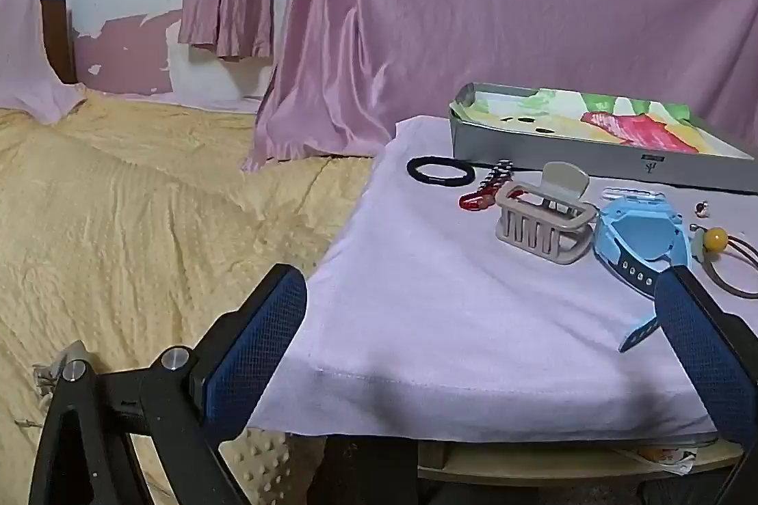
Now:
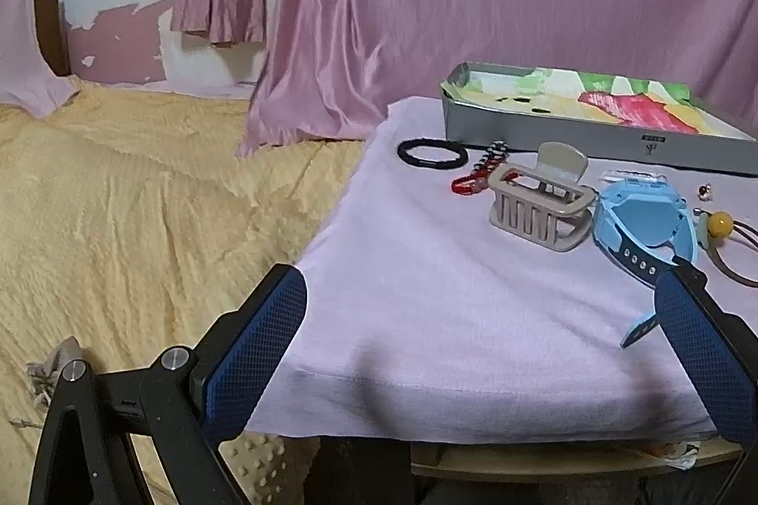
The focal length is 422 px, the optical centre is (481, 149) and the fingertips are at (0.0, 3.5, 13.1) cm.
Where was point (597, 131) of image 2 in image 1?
[599, 151]
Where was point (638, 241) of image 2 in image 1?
[636, 254]
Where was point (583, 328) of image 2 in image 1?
[584, 332]
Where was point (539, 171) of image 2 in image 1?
[543, 188]
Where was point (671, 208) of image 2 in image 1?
[668, 224]
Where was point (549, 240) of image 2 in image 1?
[552, 254]
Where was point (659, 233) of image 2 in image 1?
[657, 247]
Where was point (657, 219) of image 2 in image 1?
[654, 234]
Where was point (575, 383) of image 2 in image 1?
[576, 383]
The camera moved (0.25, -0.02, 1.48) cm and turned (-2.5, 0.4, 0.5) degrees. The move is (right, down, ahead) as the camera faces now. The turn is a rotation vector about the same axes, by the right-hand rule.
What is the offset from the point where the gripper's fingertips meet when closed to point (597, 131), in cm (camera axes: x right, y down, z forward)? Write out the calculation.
Same point in image 1: (599, 151)
Lens distortion: small
Corrected for the turn = (599, 151) rotated by (2.5, -0.4, -0.5) degrees = (596, 132)
Shift in x = 596 - 597 = -1 px, too small to triangulate
Depth by eye ≈ 34.7 cm
Right of the camera ≈ 9.8 cm
Down from the camera ≈ -1.5 cm
Offset = (right, down, depth) - fingertips = (9.8, -1.5, 34.7) - (0.0, 3.5, 13.1) = (9.8, -5.0, 21.6) cm
If I closed now, would that point be between the fingertips? no
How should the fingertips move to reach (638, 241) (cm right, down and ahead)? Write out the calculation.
Same point in image 1: (636, 254)
Lens distortion: small
Corrected for the turn = (636, 254) rotated by (2.5, -0.4, -0.5) degrees = (632, 233)
Shift in y = 233 - 241 = -8 px, too small to triangulate
Depth by eye ≈ 20.2 cm
Right of the camera ≈ 8.0 cm
Down from the camera ≈ 4.7 cm
Offset = (right, down, depth) - fingertips = (8.0, 4.7, 20.2) - (0.0, 3.5, 13.1) = (8.0, 1.2, 7.1) cm
If I closed now, would that point be between the fingertips? no
